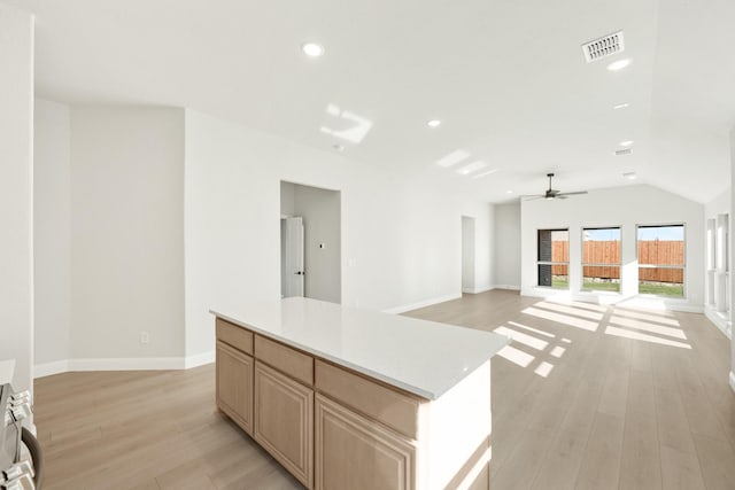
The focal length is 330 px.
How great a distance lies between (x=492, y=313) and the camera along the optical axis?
6641 mm

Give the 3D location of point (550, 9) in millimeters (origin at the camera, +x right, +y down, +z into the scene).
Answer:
(1148, -1476, 2088)

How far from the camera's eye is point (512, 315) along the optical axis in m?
6.53

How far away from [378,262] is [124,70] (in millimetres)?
4372

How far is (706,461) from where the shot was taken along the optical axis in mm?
2057

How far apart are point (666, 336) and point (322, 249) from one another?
17.9ft

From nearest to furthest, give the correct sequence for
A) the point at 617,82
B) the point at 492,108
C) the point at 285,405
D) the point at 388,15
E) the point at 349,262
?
1. the point at 285,405
2. the point at 388,15
3. the point at 617,82
4. the point at 492,108
5. the point at 349,262

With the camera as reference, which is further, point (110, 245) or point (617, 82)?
point (110, 245)

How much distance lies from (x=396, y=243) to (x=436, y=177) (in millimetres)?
1643

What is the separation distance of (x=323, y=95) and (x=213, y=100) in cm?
117

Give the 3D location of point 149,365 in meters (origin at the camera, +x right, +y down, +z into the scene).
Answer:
(-2.36, 1.31, 3.61)

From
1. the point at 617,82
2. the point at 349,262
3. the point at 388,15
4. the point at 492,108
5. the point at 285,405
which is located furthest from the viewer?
the point at 349,262

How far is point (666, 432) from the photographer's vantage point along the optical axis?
238cm

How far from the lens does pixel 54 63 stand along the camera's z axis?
9.16 ft

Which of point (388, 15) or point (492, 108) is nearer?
point (388, 15)

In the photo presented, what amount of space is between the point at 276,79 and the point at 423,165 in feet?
11.3

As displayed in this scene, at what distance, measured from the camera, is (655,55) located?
249 centimetres

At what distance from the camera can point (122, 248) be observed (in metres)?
3.61

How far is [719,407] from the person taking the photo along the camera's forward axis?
2734 millimetres

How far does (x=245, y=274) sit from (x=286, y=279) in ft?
7.06

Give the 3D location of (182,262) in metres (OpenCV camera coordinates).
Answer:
(-2.03, 0.19, 3.64)

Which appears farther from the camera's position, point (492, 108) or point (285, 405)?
point (492, 108)

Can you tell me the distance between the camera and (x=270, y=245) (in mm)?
4445
